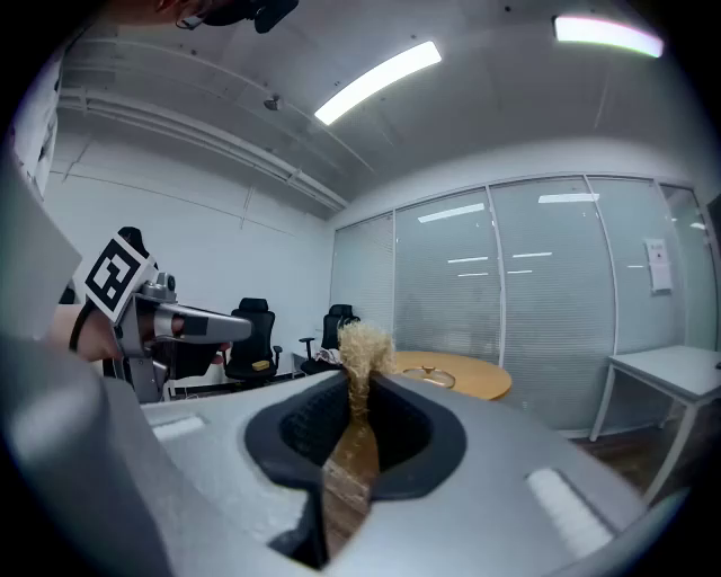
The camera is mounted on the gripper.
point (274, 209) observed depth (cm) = 226
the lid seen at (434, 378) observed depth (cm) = 85
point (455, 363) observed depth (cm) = 113
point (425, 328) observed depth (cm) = 169
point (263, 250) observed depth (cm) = 213
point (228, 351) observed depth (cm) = 162
